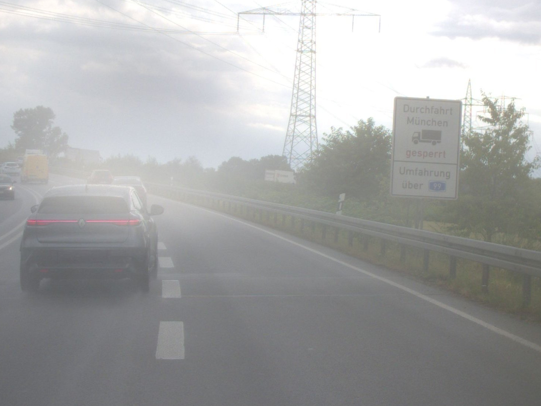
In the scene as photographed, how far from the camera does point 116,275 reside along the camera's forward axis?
1606 centimetres

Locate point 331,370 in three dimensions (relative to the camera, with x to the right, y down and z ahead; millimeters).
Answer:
(508, 1387, 10572)

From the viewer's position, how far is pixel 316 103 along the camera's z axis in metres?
29.5

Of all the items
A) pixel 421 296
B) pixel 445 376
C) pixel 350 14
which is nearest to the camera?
pixel 445 376

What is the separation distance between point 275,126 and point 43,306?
46.6ft

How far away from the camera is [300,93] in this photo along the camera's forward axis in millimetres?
29548

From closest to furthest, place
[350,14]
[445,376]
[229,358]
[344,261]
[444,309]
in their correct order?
[445,376]
[229,358]
[444,309]
[344,261]
[350,14]

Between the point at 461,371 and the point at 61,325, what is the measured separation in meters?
5.00

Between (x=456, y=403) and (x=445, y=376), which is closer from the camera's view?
(x=456, y=403)

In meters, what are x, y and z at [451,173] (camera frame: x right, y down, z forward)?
(4.19, -0.67, 29.41)

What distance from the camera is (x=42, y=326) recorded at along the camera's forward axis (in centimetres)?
1359

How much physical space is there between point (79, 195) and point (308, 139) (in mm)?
13909

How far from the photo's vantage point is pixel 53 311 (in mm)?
15726

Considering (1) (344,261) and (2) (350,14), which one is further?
(2) (350,14)

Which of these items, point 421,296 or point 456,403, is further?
point 421,296

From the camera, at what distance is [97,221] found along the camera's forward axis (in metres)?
16.0

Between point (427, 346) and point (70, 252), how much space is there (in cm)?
565

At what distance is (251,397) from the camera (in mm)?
9169

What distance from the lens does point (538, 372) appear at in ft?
34.2

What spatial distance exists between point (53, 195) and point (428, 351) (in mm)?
6224

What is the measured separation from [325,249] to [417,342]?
16626mm

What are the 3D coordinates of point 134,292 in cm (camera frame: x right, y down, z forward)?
(-173, 112, 1606)

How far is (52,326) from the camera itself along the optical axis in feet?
45.3
